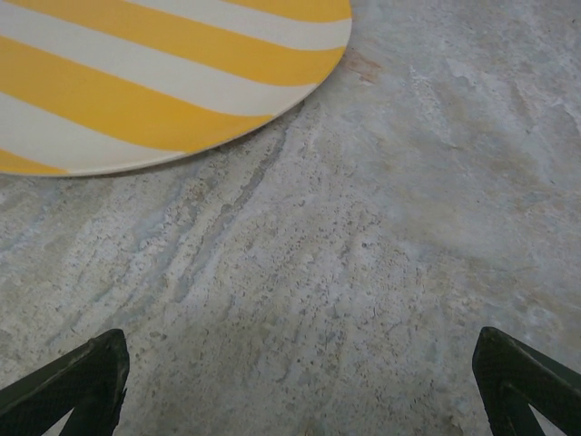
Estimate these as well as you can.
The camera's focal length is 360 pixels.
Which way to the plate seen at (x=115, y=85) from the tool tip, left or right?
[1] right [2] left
[2] left
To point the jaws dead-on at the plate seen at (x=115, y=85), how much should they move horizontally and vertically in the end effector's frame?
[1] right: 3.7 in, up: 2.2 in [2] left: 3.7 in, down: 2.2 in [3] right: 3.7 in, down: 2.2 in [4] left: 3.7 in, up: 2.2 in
[4] left: 3.7 in, up: 2.2 in
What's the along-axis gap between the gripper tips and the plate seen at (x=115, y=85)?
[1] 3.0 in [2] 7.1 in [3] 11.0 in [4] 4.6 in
[4] 4.6 in
